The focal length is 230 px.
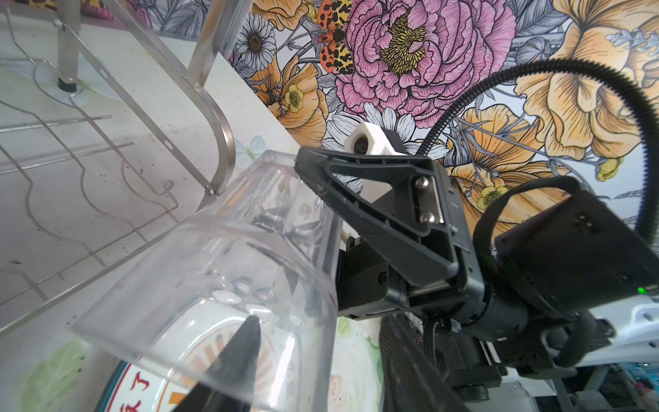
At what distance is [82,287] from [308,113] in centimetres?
54.6

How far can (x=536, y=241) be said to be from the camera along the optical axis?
0.138 m

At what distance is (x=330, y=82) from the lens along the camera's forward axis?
0.581 metres

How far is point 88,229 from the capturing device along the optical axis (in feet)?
0.757

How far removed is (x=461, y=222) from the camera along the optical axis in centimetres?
12.9

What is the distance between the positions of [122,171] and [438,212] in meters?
0.345

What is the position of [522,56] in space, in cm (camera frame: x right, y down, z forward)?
(37.6, -24.6, 43.0)

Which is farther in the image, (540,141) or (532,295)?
(540,141)

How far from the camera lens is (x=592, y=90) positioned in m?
0.412

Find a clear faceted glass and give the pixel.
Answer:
(232, 250)

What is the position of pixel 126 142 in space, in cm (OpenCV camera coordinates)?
(-25.5, -6.8, 30.4)

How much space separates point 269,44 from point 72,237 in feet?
1.871

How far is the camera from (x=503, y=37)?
1.410 feet

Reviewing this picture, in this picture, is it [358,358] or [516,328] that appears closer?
[516,328]

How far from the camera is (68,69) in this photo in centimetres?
27.6

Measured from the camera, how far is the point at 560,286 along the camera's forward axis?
0.130 metres

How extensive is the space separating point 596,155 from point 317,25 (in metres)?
0.622
